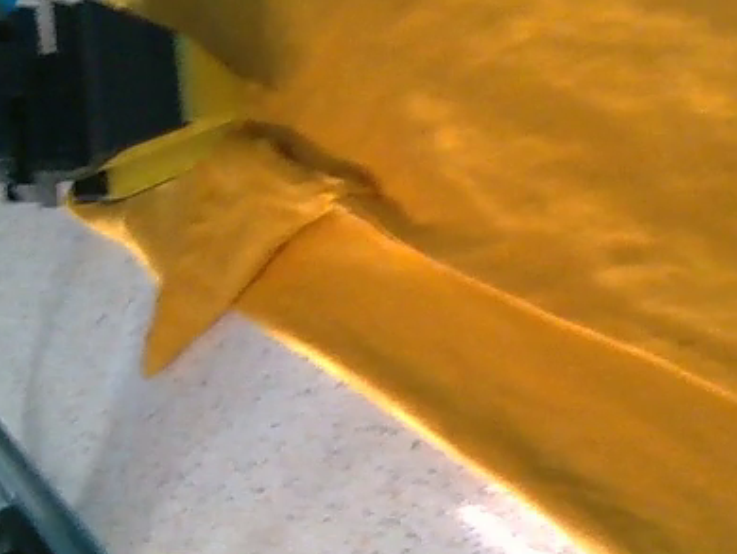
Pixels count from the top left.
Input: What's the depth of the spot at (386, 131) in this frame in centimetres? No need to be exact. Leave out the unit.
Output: 30
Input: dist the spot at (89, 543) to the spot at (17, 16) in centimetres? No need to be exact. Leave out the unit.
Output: 34
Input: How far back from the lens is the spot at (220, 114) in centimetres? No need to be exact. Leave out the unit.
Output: 31
